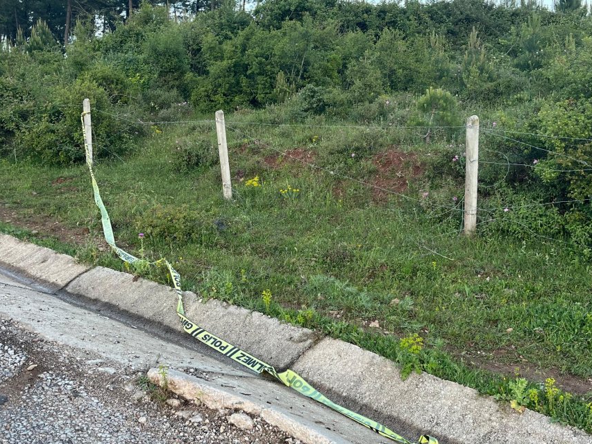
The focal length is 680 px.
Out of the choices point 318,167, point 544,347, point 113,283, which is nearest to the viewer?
point 544,347

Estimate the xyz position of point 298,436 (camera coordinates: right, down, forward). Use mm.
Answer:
(14, 1202, 3831)

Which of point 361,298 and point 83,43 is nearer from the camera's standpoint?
point 361,298

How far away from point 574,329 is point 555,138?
2512 millimetres

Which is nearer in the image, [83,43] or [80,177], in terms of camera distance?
[80,177]

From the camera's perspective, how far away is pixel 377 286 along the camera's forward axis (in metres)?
6.60

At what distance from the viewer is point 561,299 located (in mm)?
6039

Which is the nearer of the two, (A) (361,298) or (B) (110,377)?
(B) (110,377)

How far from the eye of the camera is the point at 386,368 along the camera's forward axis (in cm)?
506

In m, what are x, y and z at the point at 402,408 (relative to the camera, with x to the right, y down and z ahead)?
(0.73, 1.29, 4.77)

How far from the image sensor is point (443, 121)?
1069 cm

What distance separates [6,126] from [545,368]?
1229 cm

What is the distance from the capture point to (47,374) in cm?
443

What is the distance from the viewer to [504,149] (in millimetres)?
8211

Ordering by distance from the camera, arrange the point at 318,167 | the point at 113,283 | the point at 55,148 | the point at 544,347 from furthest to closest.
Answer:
the point at 55,148 → the point at 318,167 → the point at 113,283 → the point at 544,347

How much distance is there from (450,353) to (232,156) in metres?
6.55

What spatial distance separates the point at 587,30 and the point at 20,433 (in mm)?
18242

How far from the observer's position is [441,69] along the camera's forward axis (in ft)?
55.6

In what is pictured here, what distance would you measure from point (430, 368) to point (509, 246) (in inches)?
110

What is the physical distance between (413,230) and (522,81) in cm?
898

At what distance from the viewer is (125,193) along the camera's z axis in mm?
10181

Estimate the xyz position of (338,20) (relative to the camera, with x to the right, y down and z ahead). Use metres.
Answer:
(1.33, -6.40, 21.81)

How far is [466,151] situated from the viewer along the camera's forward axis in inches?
298
